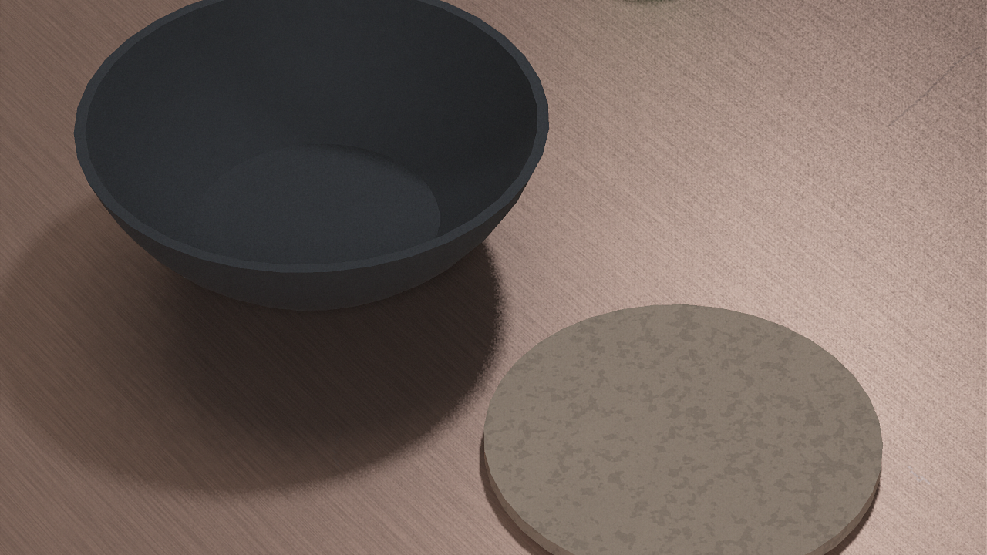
Question: What's the camera's distance to the bowl at (x=311, y=144)?
Answer: about 87.4 cm

Question: How far away from the viewer does the point at (x=388, y=113) sit?
Answer: about 87.3 cm

Question: Depth of the coaster at (x=682, y=438) from the viewer?
Answer: about 78.6 cm

Question: Tell me the distance between the camera and the point at (x=376, y=140).
Answer: about 87.2 cm

